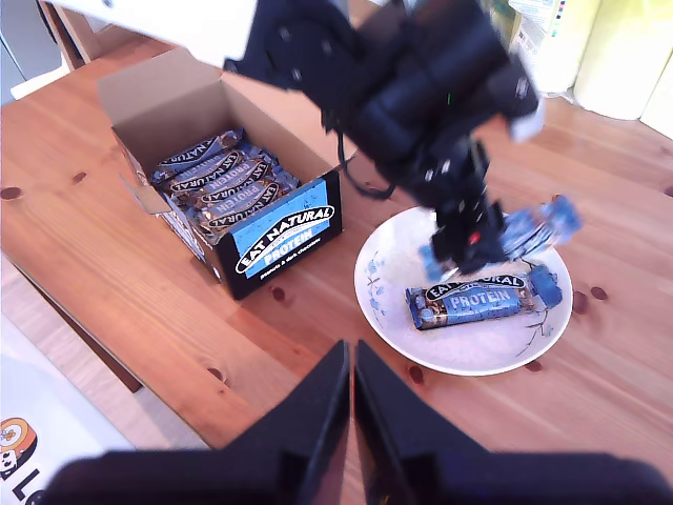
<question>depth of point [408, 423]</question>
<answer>8.6 centimeters</answer>
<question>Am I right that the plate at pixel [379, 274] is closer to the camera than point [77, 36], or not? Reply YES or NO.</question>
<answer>YES</answer>
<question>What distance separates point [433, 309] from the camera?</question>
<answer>42.8 centimeters</answer>
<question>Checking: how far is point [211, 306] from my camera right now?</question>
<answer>47.6 centimeters</answer>
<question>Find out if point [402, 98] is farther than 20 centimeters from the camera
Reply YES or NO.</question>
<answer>YES</answer>
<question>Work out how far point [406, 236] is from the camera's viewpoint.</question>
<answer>49.4 centimeters</answer>
